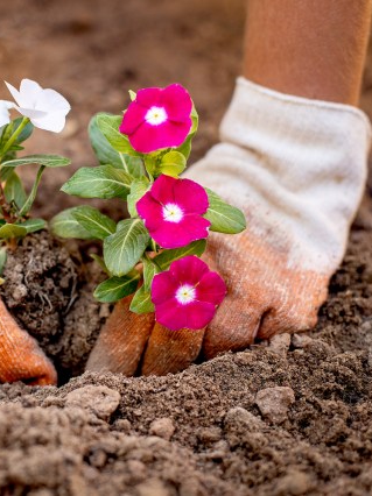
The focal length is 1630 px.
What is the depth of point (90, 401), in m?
0.900
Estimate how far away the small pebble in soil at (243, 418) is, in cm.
89.6
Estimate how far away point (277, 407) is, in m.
0.905
